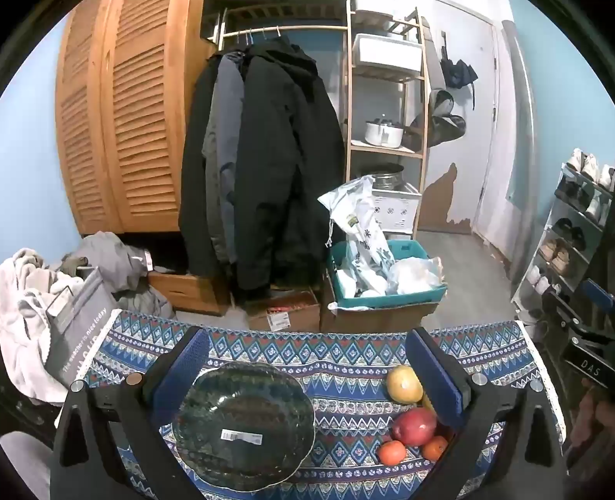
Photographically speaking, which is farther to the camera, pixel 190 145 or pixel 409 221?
pixel 409 221

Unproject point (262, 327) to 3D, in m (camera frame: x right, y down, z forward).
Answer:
(-0.160, 0.277, 0.815)

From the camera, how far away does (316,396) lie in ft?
1.16

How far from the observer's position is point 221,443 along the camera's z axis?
285 mm

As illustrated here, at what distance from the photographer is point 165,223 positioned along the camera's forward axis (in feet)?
2.45

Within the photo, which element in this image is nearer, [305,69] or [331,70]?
[305,69]

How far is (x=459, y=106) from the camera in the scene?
1.23 m

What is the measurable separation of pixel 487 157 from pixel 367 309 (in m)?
1.74

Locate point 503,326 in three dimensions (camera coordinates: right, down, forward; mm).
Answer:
(526, 198, 451)

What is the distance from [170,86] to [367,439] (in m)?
0.98

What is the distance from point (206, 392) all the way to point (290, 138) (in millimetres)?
629

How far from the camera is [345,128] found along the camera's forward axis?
0.93 m

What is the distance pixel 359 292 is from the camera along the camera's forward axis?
2.316 feet

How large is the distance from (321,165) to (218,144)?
0.974ft

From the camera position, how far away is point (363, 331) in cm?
70.3

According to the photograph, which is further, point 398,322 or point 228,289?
point 228,289

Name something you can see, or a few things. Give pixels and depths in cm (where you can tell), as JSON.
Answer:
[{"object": "grey bag", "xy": [79, 319]}, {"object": "patterned tablecloth", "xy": [347, 366], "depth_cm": 42.1}, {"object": "yellow pear", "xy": [403, 383], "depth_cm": 33.9}, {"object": "dark green glass plate", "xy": [246, 424]}, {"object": "red apple", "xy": [415, 426], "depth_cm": 26.4}]

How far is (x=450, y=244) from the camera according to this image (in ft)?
5.25
